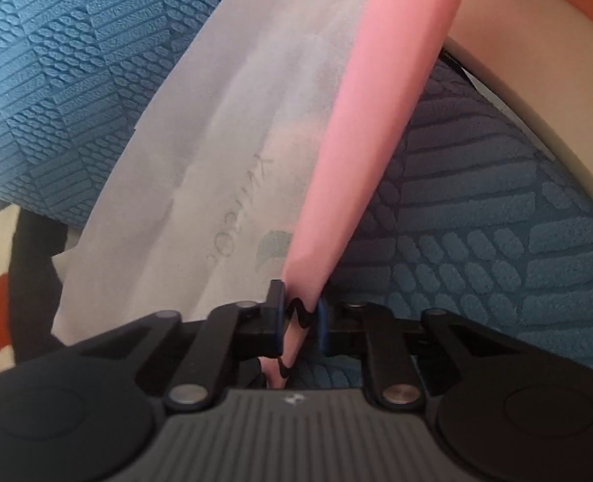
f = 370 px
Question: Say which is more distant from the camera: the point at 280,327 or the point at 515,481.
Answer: Probably the point at 280,327.

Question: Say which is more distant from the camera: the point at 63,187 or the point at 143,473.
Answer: Probably the point at 63,187.

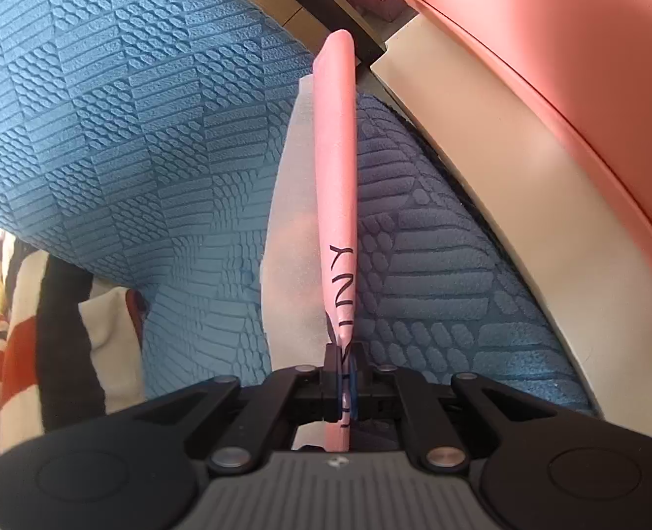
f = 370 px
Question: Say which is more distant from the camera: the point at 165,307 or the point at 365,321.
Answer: Probably the point at 165,307.

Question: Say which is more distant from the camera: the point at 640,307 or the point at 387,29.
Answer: Probably the point at 387,29.

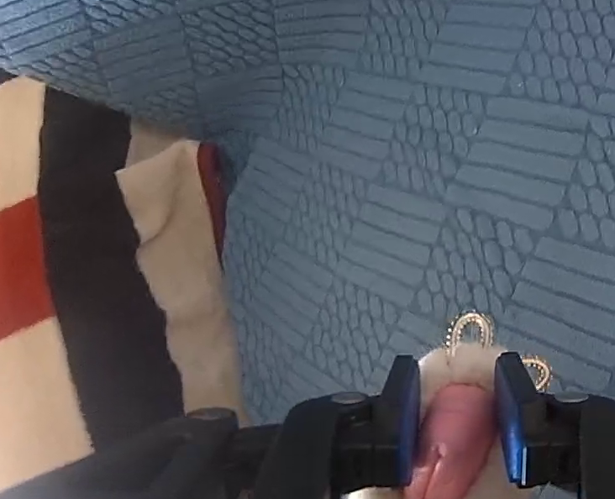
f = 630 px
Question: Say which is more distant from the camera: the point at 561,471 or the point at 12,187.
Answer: Probably the point at 12,187.

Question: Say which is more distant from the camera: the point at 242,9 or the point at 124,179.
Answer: Probably the point at 124,179.

